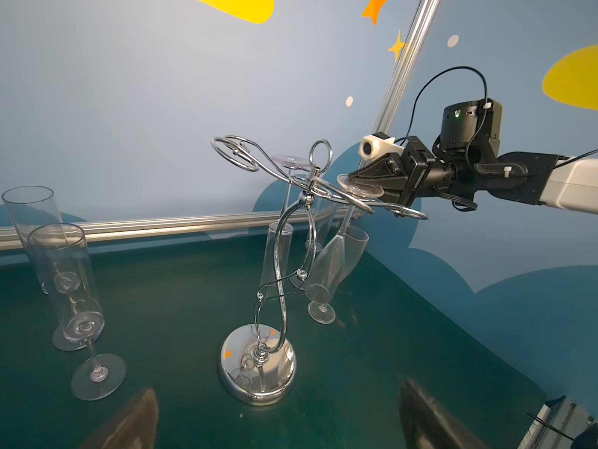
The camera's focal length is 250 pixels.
Operator: Straight-line distance, the surface at <244, 292> to the surface at <57, 405>?
Robot: It's about 0.347 m.
Operator: Depth to the surface at <408, 168>, please.
Robot: It's roughly 0.383 m from the lens.
Operator: Give me the range from the camera to the surface at <493, 328>.
Robot: Estimated at 0.671 m.
Operator: What is the depth value of the surface at <291, 414>?
Robot: Approximately 0.380 m.
Operator: Estimate the distance between the camera and the surface at <442, 25>.
Robot: It's about 0.764 m away.
